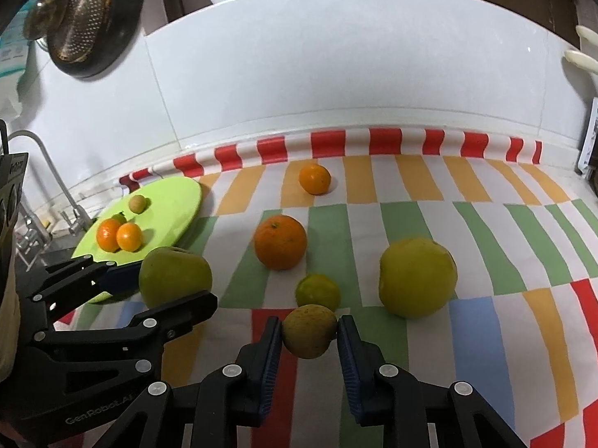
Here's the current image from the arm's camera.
(1) Scanning this image right to left, as in Arabic, would you reach the green plate at pixel x=174, y=197 before or after the centre?
Solution: After.
(2) Cutting a taut straight cable from the camera to each object, which object, the small yellow fruit at pixel x=309, y=329 or the small orange at pixel x=313, y=176, gets the shorter cable?
Solution: The small yellow fruit.
